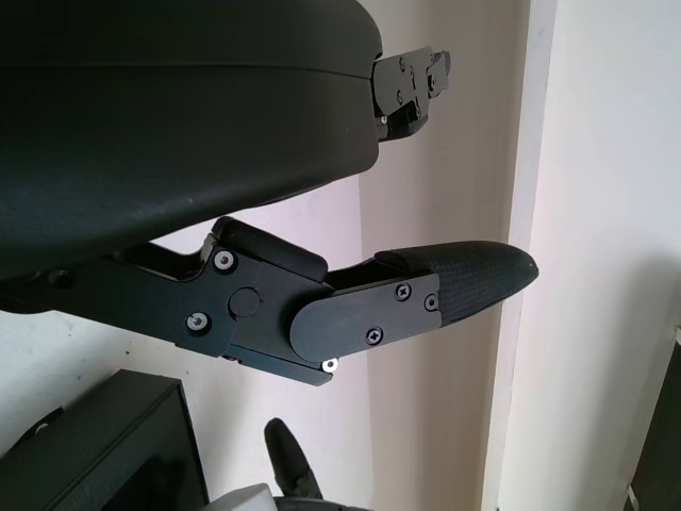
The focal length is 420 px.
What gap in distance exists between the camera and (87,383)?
0.151 m

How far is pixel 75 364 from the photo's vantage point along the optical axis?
0.146 m

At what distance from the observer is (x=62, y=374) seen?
0.142m

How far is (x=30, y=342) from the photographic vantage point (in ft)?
0.430
